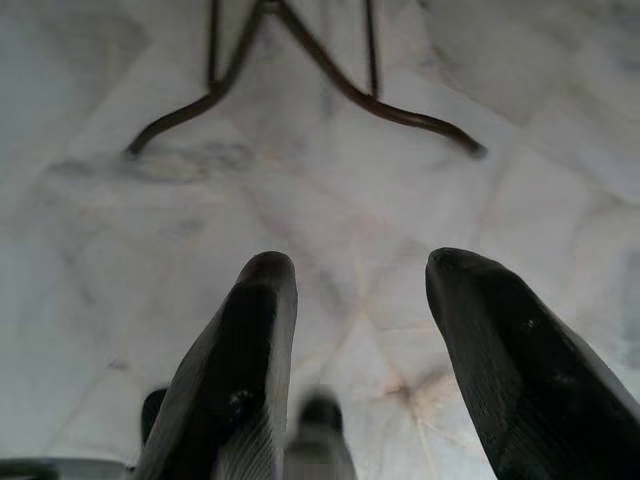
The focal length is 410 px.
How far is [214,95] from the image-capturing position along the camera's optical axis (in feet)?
1.999

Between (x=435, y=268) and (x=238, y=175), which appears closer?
(x=435, y=268)

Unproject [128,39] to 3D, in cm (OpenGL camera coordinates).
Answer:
(-40.7, 41.7, -86.0)

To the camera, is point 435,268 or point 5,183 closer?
point 435,268

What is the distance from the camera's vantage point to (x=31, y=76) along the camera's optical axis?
85.8 centimetres

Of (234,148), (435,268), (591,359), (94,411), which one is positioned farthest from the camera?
(234,148)

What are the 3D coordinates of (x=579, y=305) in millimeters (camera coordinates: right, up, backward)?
(417, -115, -635)

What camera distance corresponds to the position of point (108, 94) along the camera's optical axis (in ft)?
2.752

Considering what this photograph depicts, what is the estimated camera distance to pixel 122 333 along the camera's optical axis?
663 mm

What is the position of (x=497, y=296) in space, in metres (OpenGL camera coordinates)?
(0.031, -0.011, -0.069)

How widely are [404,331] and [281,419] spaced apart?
60.3 centimetres

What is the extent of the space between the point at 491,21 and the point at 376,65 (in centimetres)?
36.2

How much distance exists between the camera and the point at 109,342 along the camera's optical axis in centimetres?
66.1

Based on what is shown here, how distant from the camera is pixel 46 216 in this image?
2.593 feet

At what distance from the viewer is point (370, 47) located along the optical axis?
673mm

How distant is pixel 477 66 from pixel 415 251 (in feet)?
1.417

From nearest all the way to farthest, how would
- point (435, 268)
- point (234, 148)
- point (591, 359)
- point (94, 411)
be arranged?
point (591, 359)
point (435, 268)
point (94, 411)
point (234, 148)

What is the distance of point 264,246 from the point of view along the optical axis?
0.697 metres

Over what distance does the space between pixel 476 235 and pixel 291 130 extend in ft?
1.290

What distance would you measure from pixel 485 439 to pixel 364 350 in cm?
58.7

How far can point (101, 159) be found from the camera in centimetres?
81.1

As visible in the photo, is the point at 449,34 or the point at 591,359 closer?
the point at 591,359

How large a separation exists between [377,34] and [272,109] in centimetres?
27.6
